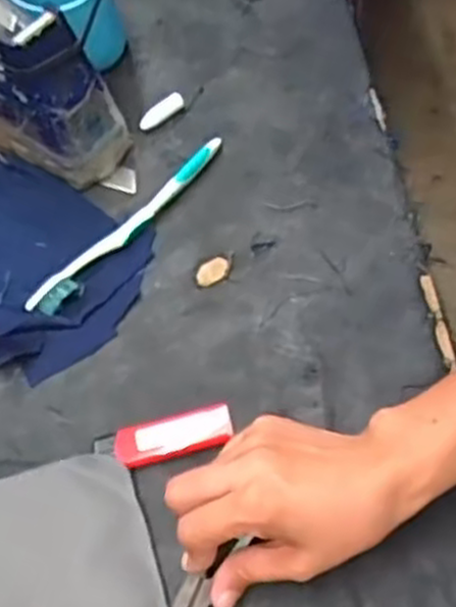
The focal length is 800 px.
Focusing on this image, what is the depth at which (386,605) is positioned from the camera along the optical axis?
424 mm

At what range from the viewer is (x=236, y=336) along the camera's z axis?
20.26 inches

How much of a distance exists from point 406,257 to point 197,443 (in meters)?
0.19

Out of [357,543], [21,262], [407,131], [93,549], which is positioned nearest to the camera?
[357,543]

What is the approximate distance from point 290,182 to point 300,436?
223 mm

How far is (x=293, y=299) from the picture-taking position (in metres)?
0.52

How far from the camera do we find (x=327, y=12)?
0.65m

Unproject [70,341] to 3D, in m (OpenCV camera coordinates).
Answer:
(-0.098, 0.024, 0.524)

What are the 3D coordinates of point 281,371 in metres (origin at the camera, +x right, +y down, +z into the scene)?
(0.034, 0.042, 0.497)

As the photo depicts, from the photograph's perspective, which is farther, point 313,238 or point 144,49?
point 144,49

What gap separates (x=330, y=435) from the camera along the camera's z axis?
1.358ft

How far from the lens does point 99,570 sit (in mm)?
436

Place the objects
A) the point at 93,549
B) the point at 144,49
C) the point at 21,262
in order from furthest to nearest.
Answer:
the point at 144,49 > the point at 21,262 > the point at 93,549

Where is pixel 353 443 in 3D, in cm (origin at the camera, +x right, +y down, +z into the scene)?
(6.5, 7.2, 40.8)

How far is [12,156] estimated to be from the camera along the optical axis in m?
0.59

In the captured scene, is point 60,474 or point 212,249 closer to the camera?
point 60,474

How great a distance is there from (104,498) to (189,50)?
36.6 cm

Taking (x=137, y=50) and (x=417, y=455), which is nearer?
(x=417, y=455)

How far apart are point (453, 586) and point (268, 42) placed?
431 mm

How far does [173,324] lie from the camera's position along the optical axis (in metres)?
0.53

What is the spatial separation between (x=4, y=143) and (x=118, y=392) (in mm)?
210

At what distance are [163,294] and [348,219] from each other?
0.445 feet

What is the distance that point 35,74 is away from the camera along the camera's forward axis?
0.51 meters
